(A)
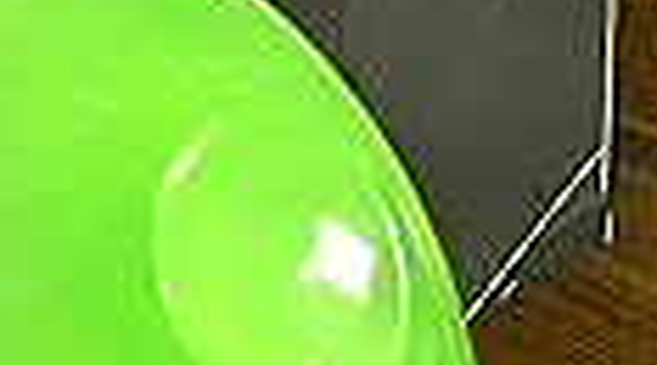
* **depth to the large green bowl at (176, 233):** 18.9cm.
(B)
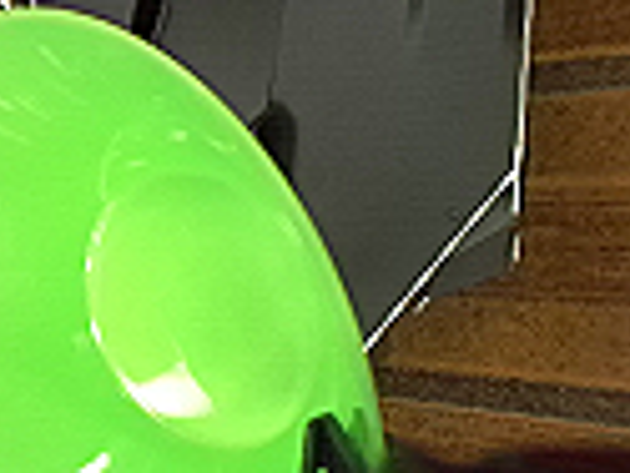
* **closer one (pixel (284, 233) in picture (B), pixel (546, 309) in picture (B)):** Pixel (284, 233) in picture (B).
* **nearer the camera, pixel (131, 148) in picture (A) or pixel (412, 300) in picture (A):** Pixel (412, 300) in picture (A).
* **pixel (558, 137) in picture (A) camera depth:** 38.6cm.
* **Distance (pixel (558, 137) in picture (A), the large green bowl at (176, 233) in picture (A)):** 31.2cm.
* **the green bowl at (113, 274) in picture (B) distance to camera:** 16.7cm.
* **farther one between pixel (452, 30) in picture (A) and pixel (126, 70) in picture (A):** Pixel (452, 30) in picture (A).
